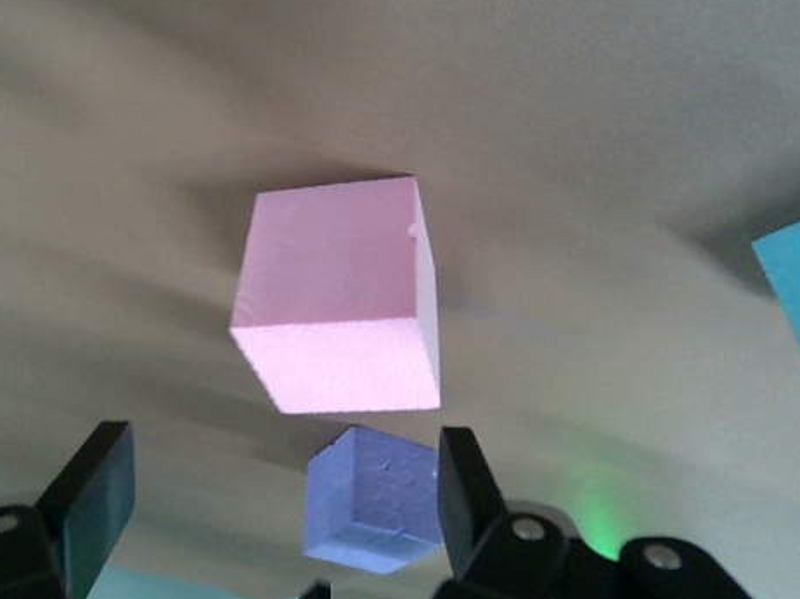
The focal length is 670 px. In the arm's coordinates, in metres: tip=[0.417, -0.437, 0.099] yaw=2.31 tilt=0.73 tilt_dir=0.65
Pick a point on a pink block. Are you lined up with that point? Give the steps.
Pink block: pixel (340, 322)
Spot straight below the gripper: (321, 165)
Gap right in the image ≈ 0.010 m
Gap up in the image ≈ -0.009 m
Image right, in the arm's axes = (cos(yaw), sin(yaw)) = (cos(2.31), sin(2.31)) = (-0.674, 0.739)
Image up, in the arm's axes = (-sin(yaw), cos(yaw)) = (-0.739, -0.674)
Move = gap right × image right + gap up × image up = 0.010 × (-0.674, 0.739) + (-0.009) × (-0.739, -0.674) = (0.000, 0.013) m
New position = tip + move = (0.417, -0.437) + (0.000, 0.013) = (0.417, -0.424) m
Distance to move = √(0.000² + 0.013²) = 0.013 m
Lined up (within 0.02 m)? 0.013 < 0.02, so yes
